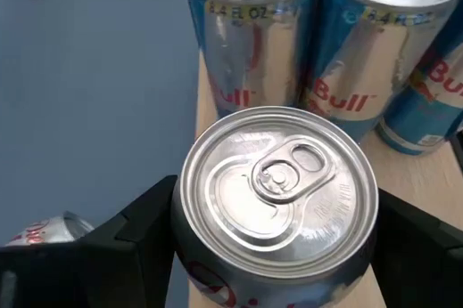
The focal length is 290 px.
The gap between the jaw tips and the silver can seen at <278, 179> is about 0.028 m.
